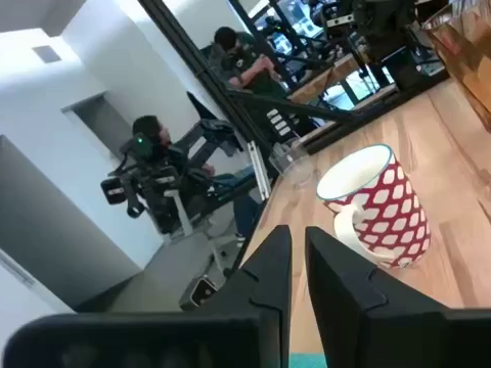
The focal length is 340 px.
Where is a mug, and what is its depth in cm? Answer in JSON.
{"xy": [364, 190], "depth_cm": 28.8}
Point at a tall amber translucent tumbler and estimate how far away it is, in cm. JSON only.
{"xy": [474, 31], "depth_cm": 33.8}
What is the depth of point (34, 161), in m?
3.494
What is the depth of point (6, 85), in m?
3.617
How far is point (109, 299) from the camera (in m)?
3.937
